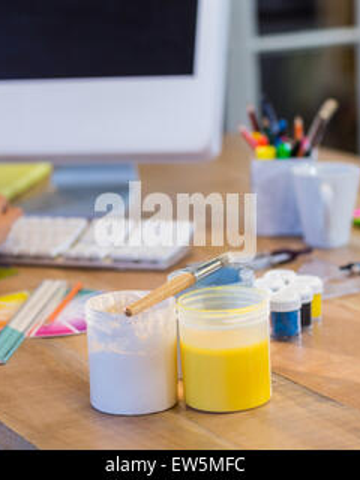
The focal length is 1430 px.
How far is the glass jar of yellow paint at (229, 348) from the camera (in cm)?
114.6
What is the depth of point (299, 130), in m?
1.641
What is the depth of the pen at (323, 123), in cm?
161.4
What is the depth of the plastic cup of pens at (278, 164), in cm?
162.2
